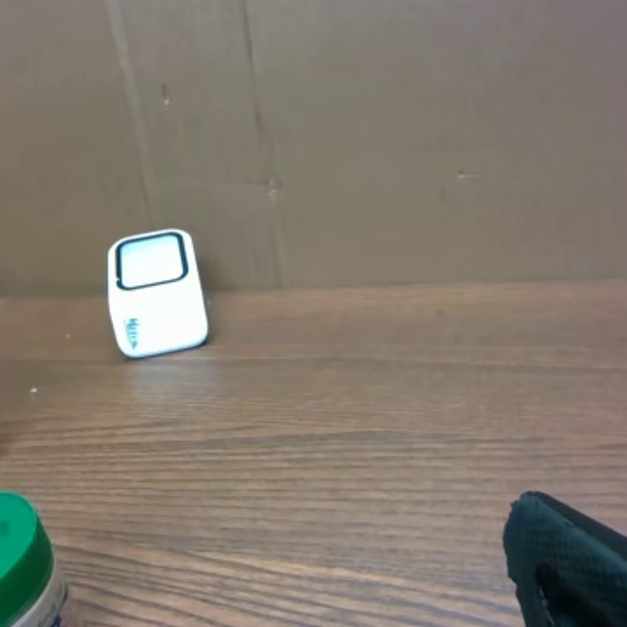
Q1. Estimate the distance between the camera and the green-lidded jar near x=4, y=589.
1: 0.23 m
2: 0.92 m
3: 0.46 m
A1. 1: 0.23 m

Q2. The green-lidded jar near x=4, y=589 is the target. How far do I shift sideways and vertically to align?
1: left 0.09 m; up 0.12 m
2: left 0.09 m; down 0.12 m
3: right 0.09 m; down 0.12 m
4: right 0.09 m; up 0.12 m
A2. 2: left 0.09 m; down 0.12 m

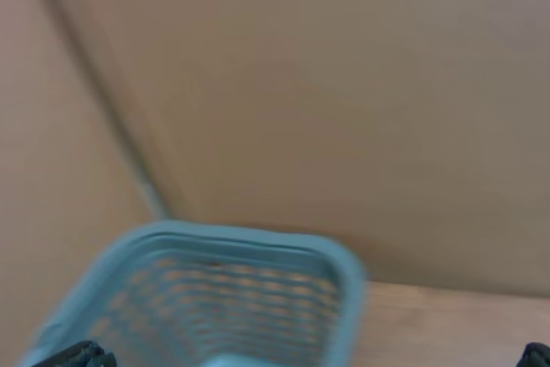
Q3. Estimate the distance between the camera and the grey plastic basket near x=226, y=303.
1: 0.28 m
2: 0.52 m
A3. 2: 0.52 m

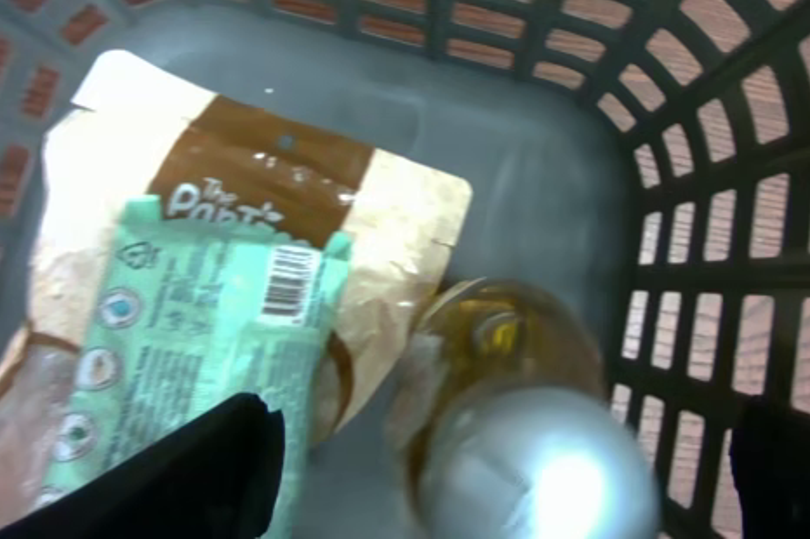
Q4. Estimate the distance between the camera and the green-printed packet near x=211, y=324.
1: 0.27 m
2: 0.38 m
3: 0.18 m
A4. 3: 0.18 m

